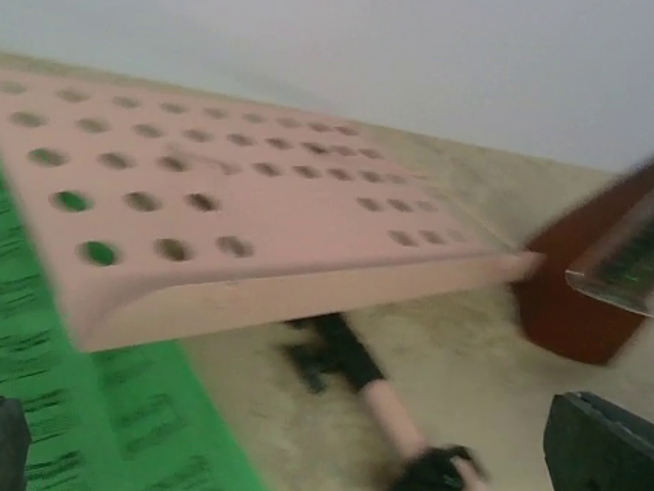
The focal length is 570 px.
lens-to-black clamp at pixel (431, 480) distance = 32.2 cm.
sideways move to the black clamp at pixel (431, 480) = Right: 8.5 cm.
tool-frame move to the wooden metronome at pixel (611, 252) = Right: 25.7 cm / down: 13.8 cm / forward: 32.1 cm.
